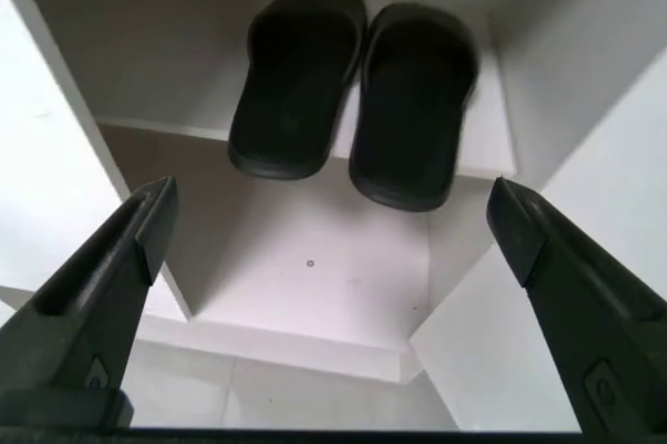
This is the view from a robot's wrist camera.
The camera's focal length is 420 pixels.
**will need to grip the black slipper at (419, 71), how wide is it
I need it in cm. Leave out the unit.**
7

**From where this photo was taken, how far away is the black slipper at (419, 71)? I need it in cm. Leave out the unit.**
31

